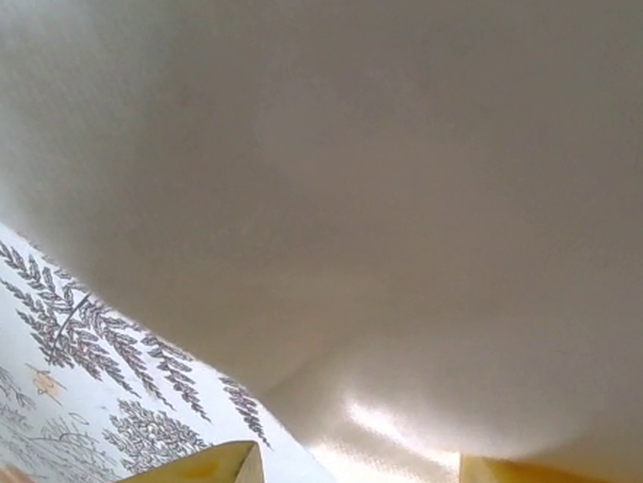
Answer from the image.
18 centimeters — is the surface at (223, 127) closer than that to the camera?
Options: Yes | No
Yes

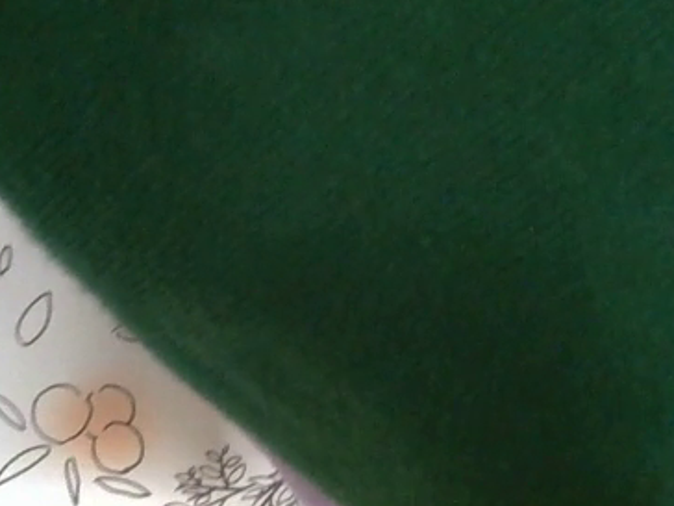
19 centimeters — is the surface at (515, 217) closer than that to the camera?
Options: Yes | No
Yes

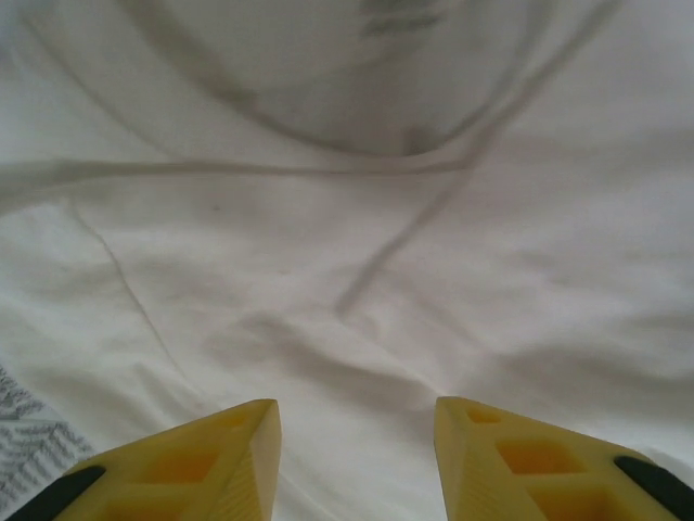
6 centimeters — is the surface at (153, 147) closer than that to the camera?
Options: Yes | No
No

